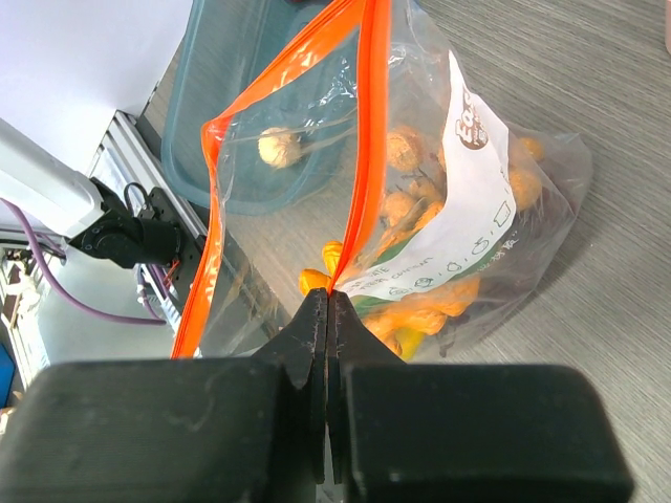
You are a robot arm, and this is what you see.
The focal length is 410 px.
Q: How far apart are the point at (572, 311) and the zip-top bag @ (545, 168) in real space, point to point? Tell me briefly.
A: Straight line: 11.0 cm.
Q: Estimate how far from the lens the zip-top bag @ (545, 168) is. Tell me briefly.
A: Approximately 29.2 cm.
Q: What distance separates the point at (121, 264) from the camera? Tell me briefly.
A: Somewhere near 50.6 cm.
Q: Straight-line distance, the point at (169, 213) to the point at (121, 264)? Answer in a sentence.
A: My estimate is 11.4 cm.
